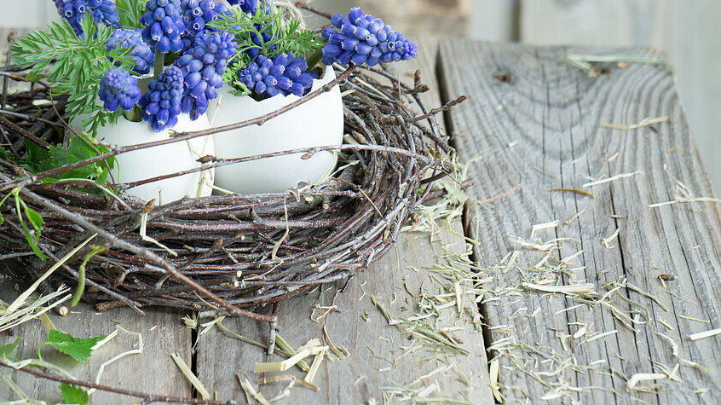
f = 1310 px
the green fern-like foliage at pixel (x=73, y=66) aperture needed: 1.4 in
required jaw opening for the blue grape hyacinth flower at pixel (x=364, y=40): 0.6 in
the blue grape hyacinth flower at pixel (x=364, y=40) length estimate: 1.2 in
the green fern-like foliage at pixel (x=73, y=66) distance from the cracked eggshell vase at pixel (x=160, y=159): 1.6 in
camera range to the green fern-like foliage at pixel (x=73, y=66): 16.2 in
